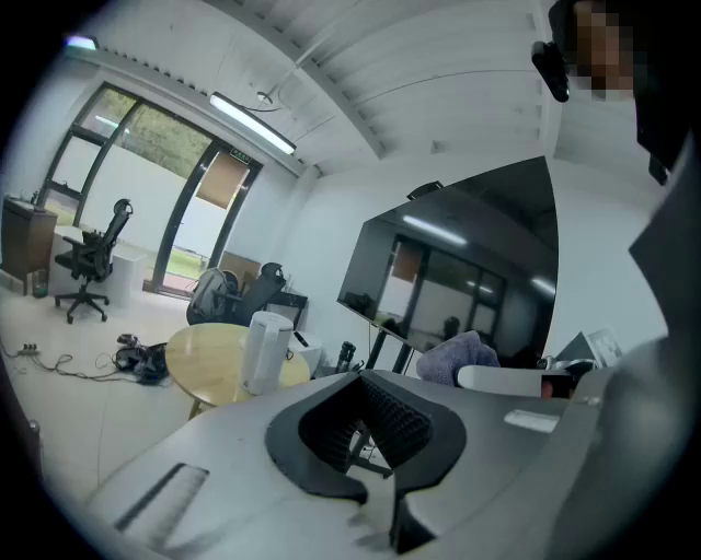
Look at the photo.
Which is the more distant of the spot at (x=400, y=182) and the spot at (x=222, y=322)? The spot at (x=400, y=182)
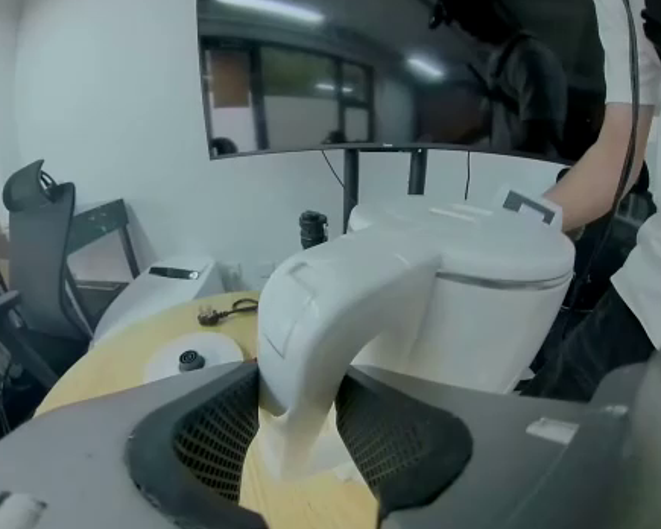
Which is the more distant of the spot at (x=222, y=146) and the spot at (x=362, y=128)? The spot at (x=222, y=146)
